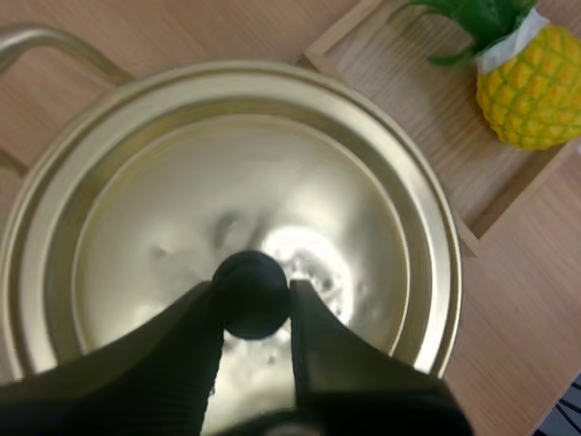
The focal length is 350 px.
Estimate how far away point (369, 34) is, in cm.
21.2
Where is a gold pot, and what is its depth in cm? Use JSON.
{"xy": [201, 163], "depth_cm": 14.3}
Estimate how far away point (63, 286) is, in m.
0.13
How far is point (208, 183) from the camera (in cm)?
14.5
